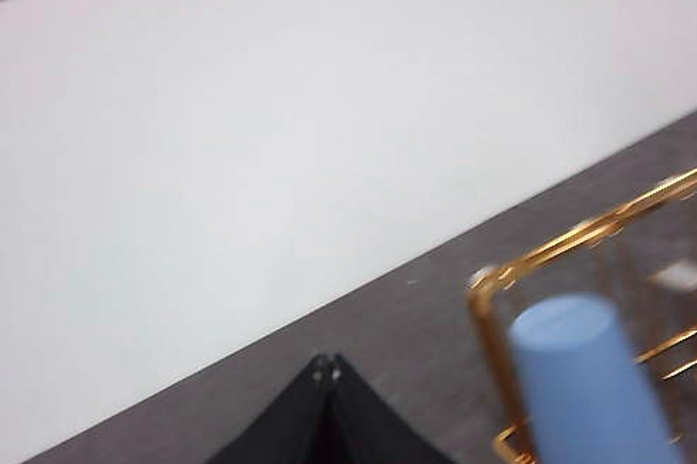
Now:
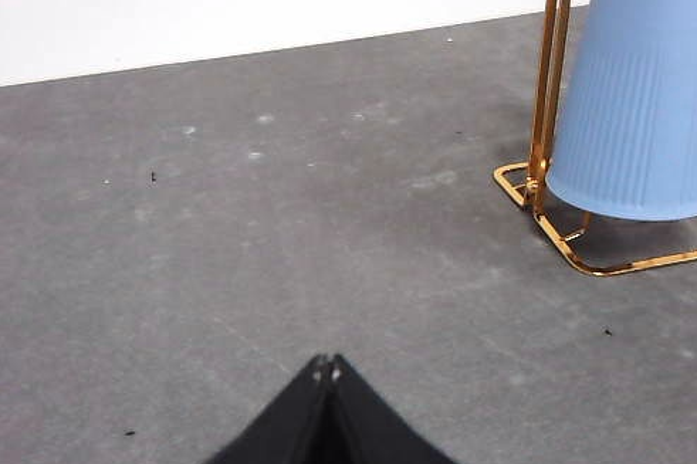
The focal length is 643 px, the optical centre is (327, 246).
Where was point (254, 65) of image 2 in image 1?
[261, 360]
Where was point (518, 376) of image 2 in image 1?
out of view
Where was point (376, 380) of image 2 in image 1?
out of view
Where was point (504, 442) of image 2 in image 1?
out of view
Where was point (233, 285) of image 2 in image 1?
out of view
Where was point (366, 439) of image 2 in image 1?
on the gripper
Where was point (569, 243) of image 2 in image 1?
out of view
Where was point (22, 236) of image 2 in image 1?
out of view
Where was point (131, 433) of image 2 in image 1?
out of view
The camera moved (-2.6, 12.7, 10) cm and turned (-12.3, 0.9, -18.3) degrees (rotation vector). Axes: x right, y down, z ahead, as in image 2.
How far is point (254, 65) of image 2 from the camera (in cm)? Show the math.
Same point in image 1: (261, 360)
Lens distortion: small
Without the rotation = (261, 360) rotated by (12.3, -0.9, 18.3) degrees = (241, 195)
Disparity in y = 195 − 65 = 130 px
Pixels from centre = 195 − 246 = -51 px
Depth = (focal length × move down − pixels from centre × move ahead) ÷ disparity = (643 × 12.7 − (-51) × 10) ÷ 130 = (8166.1 − (-510)) ÷ 130 = 8676.1 ÷ 130 = 66.7 cm
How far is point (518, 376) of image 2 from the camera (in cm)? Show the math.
Same point in image 1: out of view, so can't triangulate
Depth ≈ 28.5 cm
